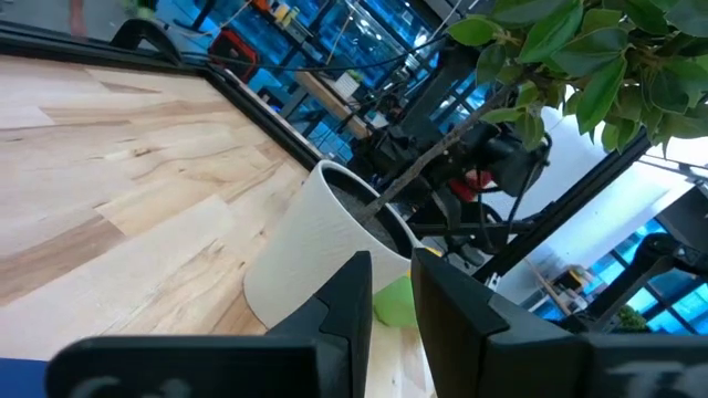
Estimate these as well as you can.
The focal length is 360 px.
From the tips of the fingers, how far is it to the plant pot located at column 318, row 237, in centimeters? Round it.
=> ~19 cm
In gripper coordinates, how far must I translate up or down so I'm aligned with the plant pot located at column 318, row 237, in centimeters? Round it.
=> 7 cm down
